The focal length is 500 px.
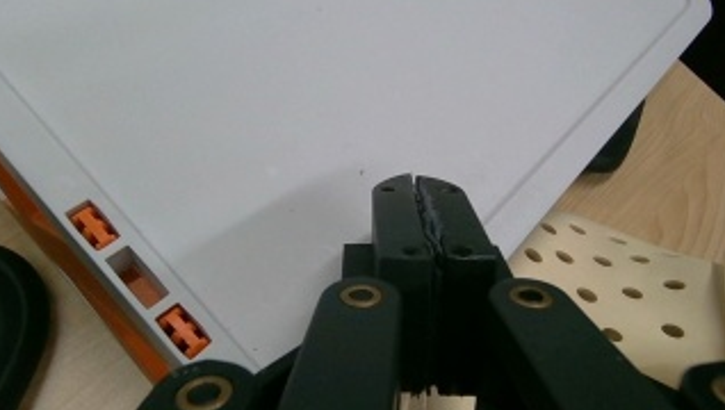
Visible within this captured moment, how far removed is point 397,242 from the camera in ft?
0.27

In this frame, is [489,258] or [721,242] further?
[721,242]

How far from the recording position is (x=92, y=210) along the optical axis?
3.79 inches

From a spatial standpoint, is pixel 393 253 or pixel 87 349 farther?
pixel 87 349

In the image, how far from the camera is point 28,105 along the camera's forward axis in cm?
10.3

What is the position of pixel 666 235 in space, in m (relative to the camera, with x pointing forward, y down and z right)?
(0.377, 0.024, 0.234)

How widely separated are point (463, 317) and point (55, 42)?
10.7 centimetres

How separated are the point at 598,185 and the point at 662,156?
8.7 cm

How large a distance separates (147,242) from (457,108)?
87 mm

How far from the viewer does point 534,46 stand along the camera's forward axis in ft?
0.52

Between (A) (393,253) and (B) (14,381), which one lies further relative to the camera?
(B) (14,381)

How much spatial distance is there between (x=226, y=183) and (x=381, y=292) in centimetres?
5.2

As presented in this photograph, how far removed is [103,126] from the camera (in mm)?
106

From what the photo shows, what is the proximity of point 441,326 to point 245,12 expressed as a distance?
0.10 meters

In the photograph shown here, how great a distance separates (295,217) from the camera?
4.34 inches

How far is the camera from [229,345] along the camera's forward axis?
90 millimetres

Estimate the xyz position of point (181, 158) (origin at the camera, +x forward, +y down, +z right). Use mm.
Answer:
(109, -10, -40)

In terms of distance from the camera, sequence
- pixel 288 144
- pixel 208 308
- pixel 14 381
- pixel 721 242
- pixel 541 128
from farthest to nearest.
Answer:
pixel 721 242
pixel 14 381
pixel 541 128
pixel 288 144
pixel 208 308

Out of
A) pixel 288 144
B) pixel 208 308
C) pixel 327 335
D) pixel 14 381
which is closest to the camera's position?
pixel 327 335

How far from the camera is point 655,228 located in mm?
377

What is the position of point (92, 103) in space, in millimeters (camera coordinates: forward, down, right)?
(108, -22, -59)

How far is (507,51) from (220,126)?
0.09m

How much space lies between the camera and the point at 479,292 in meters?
0.08
